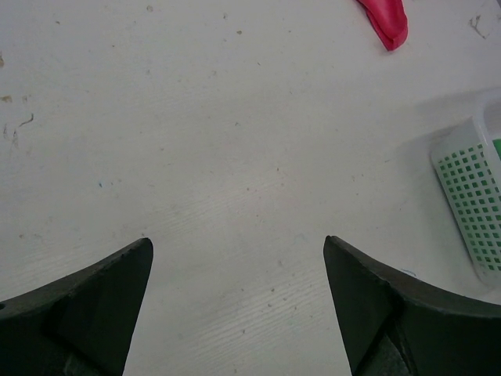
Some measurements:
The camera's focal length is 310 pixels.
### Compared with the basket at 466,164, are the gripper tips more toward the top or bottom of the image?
Bottom.

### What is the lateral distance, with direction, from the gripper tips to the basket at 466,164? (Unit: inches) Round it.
Right: 10 in.

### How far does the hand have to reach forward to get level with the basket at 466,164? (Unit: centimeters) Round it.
Around 18 cm.

